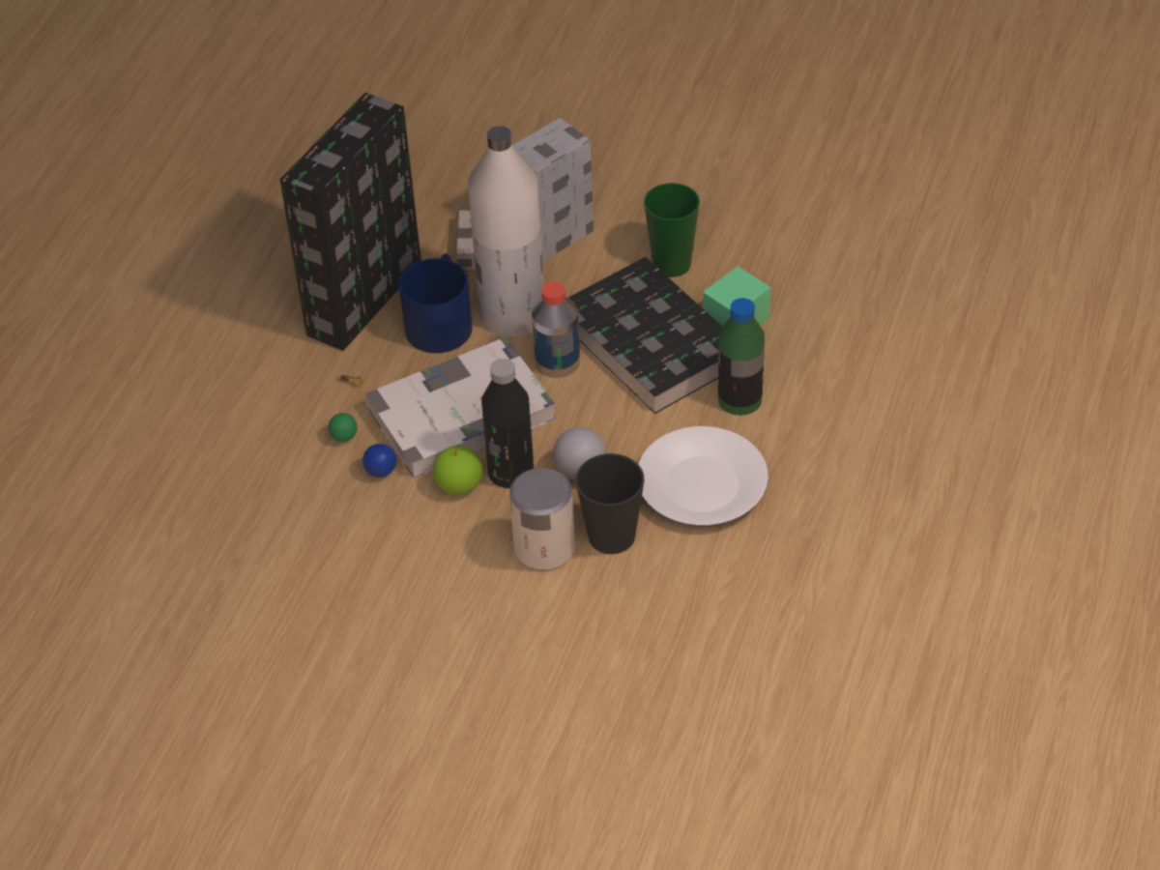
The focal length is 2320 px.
[INFO] distance camera to the book @ (x=649, y=333): 3.0 meters
[INFO] camera-to-bottle @ (x=506, y=236) distance: 2.9 meters
[INFO] the ball @ (x=379, y=460) observed depth: 2.9 meters
[INFO] lens-to-box @ (x=561, y=184) distance: 3.1 meters
[INFO] the surface at (x=76, y=679) distance from viewpoint: 2.7 meters
[INFO] d(the ball @ (x=379, y=460), the book @ (x=649, y=333)): 0.4 meters
[INFO] the surface at (x=624, y=465) range from camera: 2.8 meters
